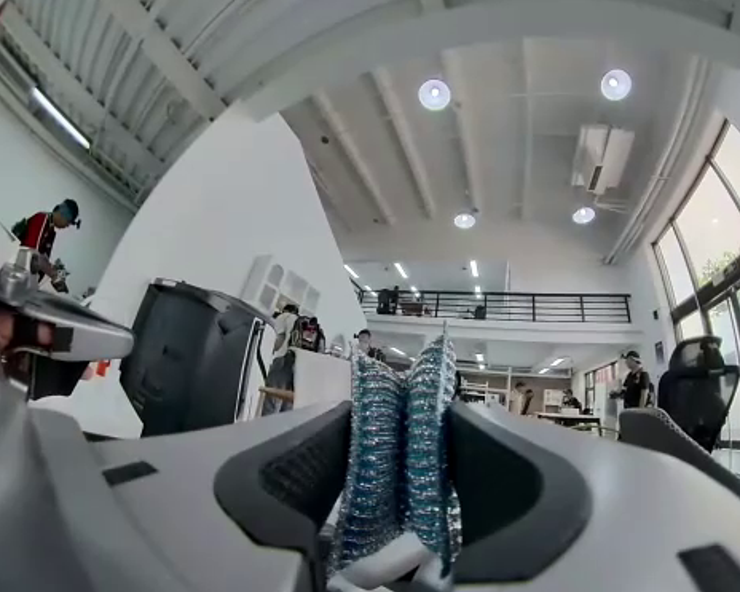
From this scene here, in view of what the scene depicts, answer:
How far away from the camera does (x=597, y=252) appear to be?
14.139ft

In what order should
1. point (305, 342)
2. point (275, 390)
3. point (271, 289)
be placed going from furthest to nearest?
point (271, 289) → point (305, 342) → point (275, 390)

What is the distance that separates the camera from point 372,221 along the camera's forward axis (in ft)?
24.766

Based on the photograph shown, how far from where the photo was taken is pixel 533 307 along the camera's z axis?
4.768 meters

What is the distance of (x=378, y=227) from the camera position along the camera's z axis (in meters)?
7.469

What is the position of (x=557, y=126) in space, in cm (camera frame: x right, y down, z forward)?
(351.5, -328.1, 317.1)

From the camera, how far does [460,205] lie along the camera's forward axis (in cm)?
604.6

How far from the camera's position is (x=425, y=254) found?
645.4cm

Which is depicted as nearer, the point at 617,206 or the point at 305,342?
the point at 305,342

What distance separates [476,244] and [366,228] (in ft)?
11.655

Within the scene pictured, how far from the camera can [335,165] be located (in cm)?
574.9

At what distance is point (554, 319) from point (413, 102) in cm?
566.6

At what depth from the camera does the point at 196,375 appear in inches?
37.30

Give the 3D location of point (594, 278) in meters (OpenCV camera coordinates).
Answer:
(5.234, -0.368, 4.235)

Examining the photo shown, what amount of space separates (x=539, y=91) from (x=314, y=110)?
178.76 inches

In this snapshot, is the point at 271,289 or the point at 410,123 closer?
the point at 271,289

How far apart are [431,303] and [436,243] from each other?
66.71 inches

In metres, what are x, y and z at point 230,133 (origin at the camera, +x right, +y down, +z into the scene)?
(-1.022, -1.124, 1.411)

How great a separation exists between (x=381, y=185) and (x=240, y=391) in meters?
6.296

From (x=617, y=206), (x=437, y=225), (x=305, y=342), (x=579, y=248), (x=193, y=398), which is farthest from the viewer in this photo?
(x=437, y=225)

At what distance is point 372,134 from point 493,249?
4.123 m

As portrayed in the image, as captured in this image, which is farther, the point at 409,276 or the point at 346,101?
the point at 409,276

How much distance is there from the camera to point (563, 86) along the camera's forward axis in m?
2.486
